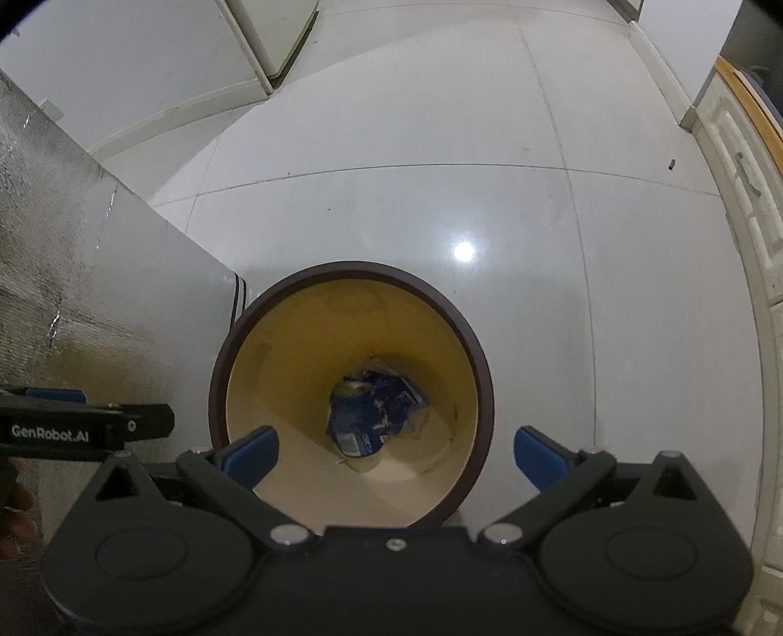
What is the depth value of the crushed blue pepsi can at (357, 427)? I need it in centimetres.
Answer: about 51.2 cm
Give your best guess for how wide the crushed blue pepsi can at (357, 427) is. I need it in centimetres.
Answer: about 8.4 cm
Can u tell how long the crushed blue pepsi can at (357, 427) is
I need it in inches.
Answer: about 4.7 in
